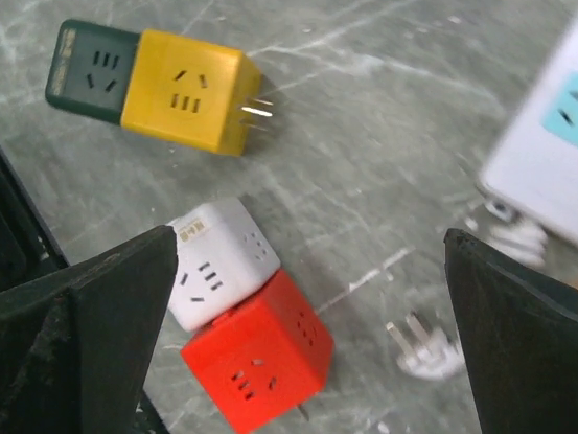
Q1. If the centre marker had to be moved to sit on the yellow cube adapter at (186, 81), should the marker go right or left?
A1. left

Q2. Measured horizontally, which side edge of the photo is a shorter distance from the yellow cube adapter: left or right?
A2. left

